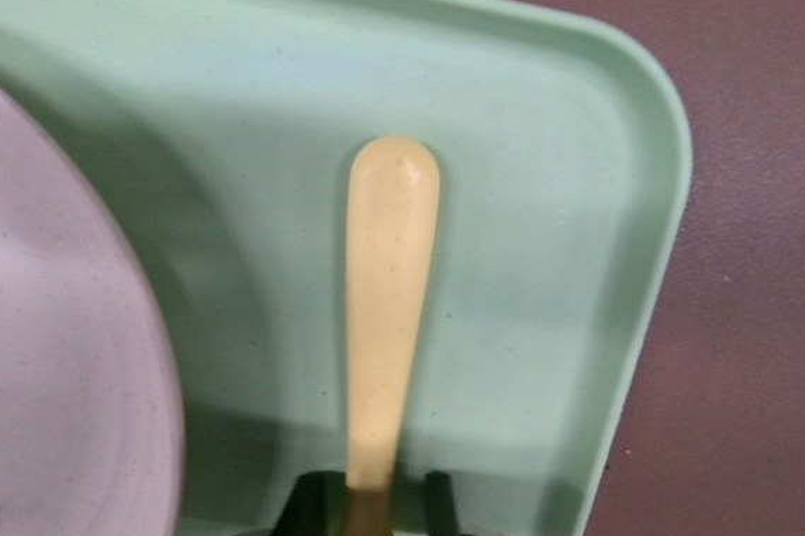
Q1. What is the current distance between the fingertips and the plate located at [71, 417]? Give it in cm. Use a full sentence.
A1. The straight-line distance between the gripper tips and the plate located at [71, 417] is 9.0 centimeters.

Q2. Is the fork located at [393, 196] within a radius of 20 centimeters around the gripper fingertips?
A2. yes

